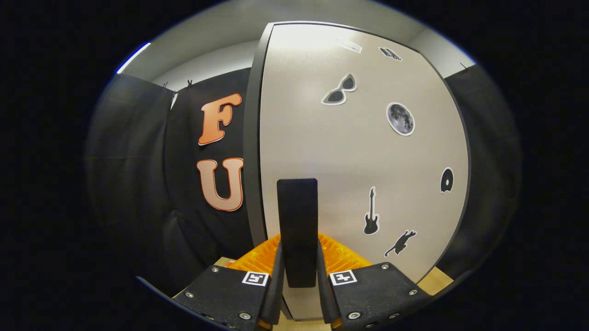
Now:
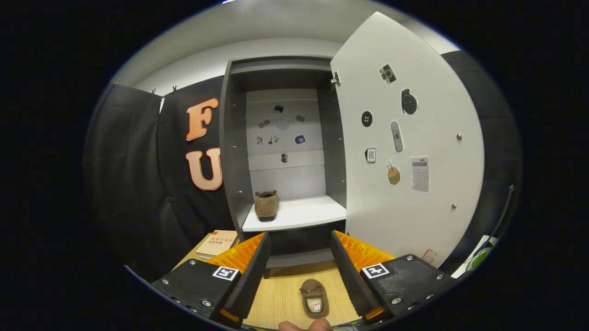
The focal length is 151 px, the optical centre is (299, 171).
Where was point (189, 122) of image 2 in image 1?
[203, 121]
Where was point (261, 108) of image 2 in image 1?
hidden
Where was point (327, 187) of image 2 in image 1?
hidden
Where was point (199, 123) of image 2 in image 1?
[216, 124]
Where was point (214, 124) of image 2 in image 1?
[235, 127]
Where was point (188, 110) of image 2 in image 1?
[204, 107]
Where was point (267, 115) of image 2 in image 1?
hidden
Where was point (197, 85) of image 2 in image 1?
[216, 79]
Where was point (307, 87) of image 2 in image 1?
hidden
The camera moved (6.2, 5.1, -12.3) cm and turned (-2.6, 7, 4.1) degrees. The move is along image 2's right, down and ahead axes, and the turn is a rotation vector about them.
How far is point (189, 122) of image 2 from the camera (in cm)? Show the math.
Match in image 1: (203, 121)
Lens distortion: too large to triangulate
Estimated depth ≈ 75.7 cm
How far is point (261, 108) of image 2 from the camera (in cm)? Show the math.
Match in image 1: hidden, so can't triangulate
Estimated depth ≈ 61.9 cm
